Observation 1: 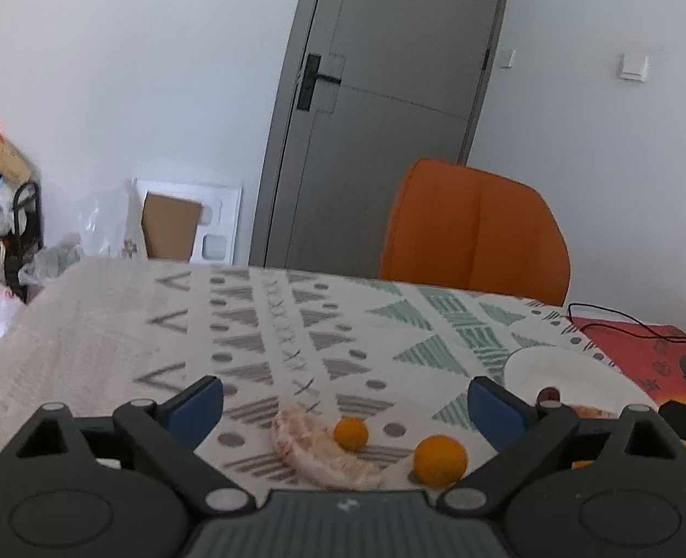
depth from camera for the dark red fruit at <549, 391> around 0.339 m
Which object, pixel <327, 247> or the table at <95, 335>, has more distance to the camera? pixel <327, 247>
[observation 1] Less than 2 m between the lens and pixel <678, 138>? yes
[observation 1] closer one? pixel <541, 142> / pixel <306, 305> pixel <306, 305>
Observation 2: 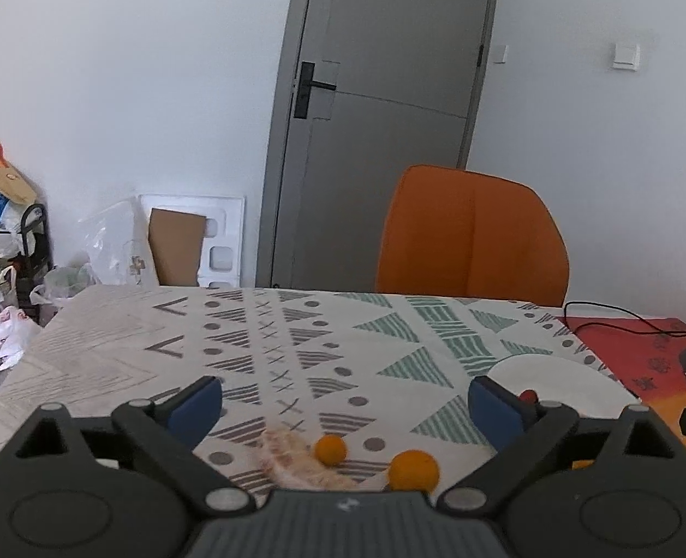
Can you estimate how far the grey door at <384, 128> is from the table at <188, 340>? around 1.437 m
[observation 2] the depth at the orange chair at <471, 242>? around 0.849 m
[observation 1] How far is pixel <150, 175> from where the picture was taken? around 1.476 m
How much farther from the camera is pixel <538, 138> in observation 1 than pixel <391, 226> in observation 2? 0.538 m
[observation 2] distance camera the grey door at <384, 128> around 1.609 m
